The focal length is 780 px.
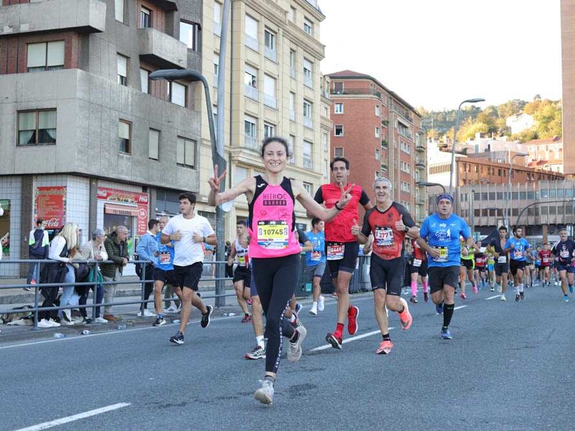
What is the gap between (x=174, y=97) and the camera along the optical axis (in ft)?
119

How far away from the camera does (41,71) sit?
29.7 metres

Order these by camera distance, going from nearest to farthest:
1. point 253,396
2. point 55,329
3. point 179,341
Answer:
point 253,396 < point 179,341 < point 55,329

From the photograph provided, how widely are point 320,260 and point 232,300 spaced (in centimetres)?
542

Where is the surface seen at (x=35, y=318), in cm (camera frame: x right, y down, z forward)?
(-391, 161, 1203)

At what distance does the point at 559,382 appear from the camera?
6.86 metres

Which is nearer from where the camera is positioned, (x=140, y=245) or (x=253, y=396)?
(x=253, y=396)

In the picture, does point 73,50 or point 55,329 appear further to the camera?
point 73,50

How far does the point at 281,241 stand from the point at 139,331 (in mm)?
7195

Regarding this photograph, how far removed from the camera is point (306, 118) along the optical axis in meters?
51.9

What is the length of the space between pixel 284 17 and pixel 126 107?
62.6 feet

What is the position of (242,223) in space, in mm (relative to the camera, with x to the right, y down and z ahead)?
(-794, 138, 13784)

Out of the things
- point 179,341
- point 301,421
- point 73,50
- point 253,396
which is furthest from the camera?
point 73,50

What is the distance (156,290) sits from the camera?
13952 millimetres

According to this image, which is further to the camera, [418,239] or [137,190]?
[137,190]

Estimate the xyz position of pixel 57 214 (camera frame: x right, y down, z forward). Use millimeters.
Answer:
(-8699, -25, 29314)

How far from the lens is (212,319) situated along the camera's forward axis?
1494cm

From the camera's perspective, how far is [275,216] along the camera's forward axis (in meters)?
6.12

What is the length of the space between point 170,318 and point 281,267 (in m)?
8.96

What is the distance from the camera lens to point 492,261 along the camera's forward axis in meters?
33.2

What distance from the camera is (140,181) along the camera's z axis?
33.0 meters

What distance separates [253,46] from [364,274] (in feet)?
69.7

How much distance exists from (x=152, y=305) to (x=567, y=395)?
13.3 metres
